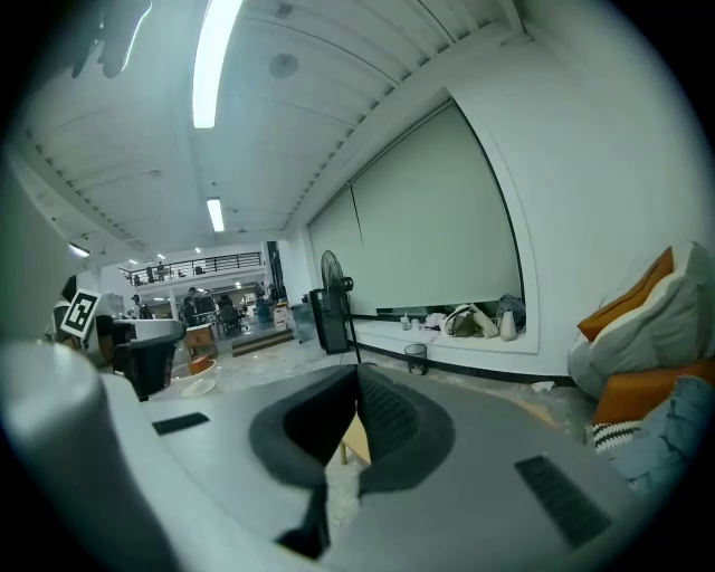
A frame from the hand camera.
Distance, the surface at (455, 312) to the surface at (350, 253)?
A: 1.75 metres
B: 0.86 metres
C: 3.54 metres
D: 0.43 metres
Answer: A
From this vantage point, how far off is the surface at (350, 253)?
A: 2.63 metres
B: 1.26 metres
C: 0.29 metres
D: 0.61 metres
Answer: A
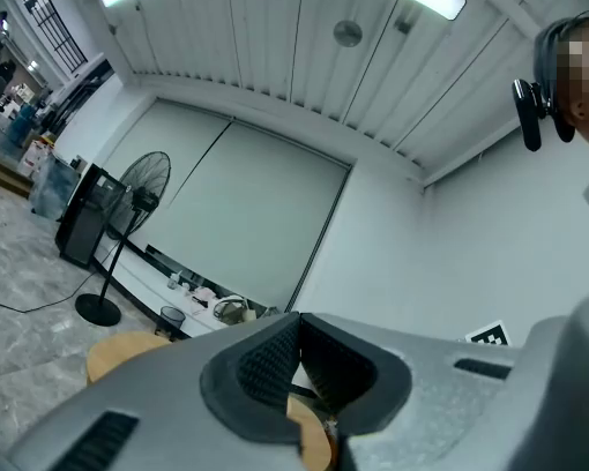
Distance, the surface at (169, 286) to the surface at (303, 387)?
A: 2.60 metres
B: 1.00 metres
C: 1.61 metres
Answer: C
From this vantage point, how far off is the surface at (303, 387)?
A: 1.34 metres
B: 6.12 metres
C: 13.09 metres
D: 2.86 metres
Answer: A
